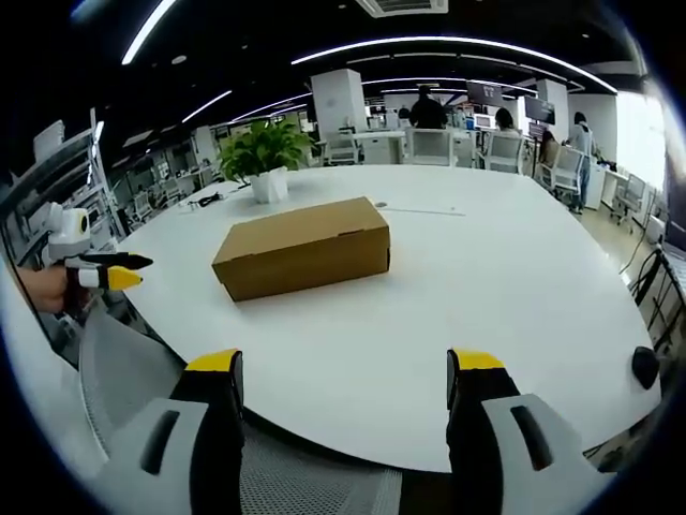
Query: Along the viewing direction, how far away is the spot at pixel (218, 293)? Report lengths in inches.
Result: 16.2 in
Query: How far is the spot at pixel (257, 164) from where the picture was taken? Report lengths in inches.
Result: 29.2 in
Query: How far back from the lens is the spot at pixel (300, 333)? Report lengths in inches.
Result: 12.3 in
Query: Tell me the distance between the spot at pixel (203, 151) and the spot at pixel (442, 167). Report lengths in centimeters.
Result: 679.3 cm
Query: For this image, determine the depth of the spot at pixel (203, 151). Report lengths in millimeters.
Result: 5216 mm
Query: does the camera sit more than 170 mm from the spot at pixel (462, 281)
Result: yep
